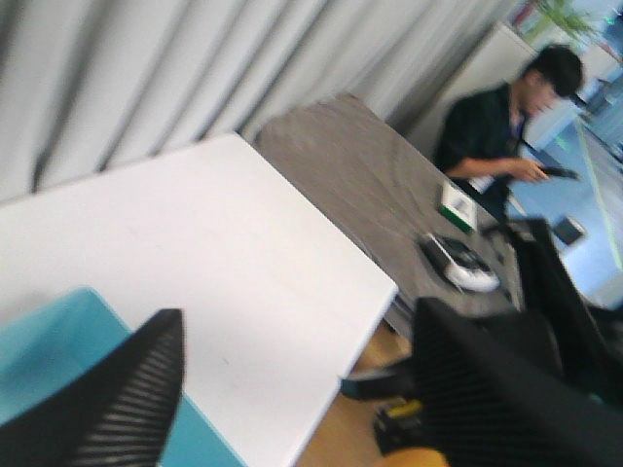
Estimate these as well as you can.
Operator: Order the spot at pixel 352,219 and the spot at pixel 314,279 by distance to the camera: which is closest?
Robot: The closer one is the spot at pixel 314,279.
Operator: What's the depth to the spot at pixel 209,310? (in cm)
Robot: It's roughly 68.8 centimeters from the lens.
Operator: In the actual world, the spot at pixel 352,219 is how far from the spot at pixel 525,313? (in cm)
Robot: I get 88.8 centimeters.
